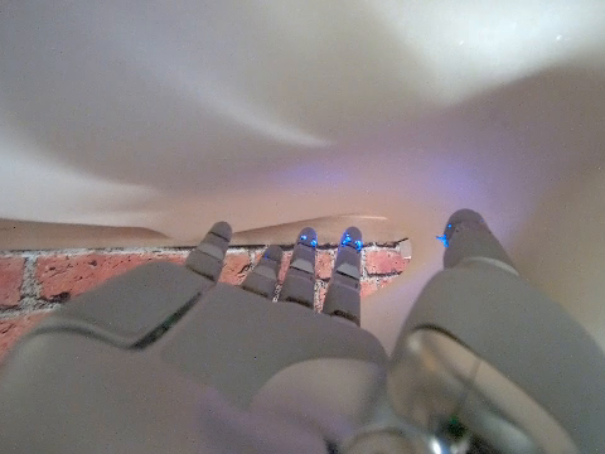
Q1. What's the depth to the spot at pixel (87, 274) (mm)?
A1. 407 millimeters

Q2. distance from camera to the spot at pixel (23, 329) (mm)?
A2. 365 millimeters

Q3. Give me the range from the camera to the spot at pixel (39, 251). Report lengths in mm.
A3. 391 millimeters

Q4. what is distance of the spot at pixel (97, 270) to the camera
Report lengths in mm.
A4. 413 millimeters

